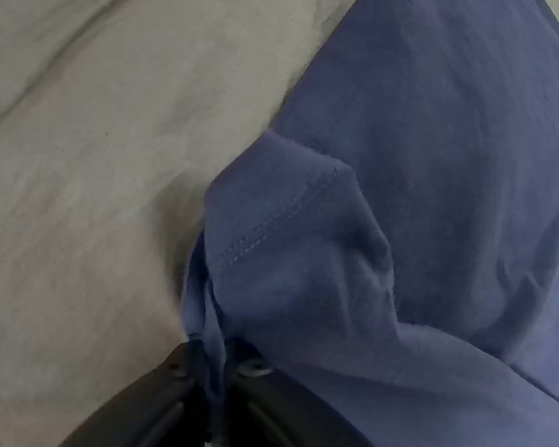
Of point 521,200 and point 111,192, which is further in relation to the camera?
point 521,200

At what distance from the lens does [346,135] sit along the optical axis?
0.405 ft

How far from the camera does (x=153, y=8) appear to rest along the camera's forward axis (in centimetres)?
9.2

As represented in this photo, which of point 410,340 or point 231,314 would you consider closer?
point 231,314

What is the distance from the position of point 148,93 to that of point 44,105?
1.12 inches

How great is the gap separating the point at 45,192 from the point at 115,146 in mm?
22

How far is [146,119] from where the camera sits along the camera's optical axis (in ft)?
0.303

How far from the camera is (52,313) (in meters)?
0.082

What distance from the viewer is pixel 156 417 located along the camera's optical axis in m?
0.070

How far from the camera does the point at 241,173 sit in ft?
0.345

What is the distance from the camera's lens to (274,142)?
10.9 cm

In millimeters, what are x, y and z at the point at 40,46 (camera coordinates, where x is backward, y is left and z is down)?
(-78, 62, -47)

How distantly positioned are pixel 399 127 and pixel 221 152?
2.77 inches

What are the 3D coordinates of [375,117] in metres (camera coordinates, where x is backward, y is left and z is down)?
(-0.129, -0.035, -0.037)

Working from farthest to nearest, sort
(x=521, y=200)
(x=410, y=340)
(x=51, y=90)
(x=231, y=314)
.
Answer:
(x=521, y=200), (x=410, y=340), (x=231, y=314), (x=51, y=90)

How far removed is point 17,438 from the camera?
0.076 metres

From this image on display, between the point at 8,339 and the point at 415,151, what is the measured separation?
14.6 centimetres

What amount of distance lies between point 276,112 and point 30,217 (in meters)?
0.077

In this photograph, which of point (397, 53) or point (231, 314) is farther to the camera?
point (397, 53)

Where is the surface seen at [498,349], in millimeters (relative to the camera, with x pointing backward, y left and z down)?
(-161, -109, 62)

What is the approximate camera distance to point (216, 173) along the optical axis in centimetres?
10.2

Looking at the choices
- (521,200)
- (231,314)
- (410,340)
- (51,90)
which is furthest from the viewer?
(521,200)

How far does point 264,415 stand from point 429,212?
10.0 cm
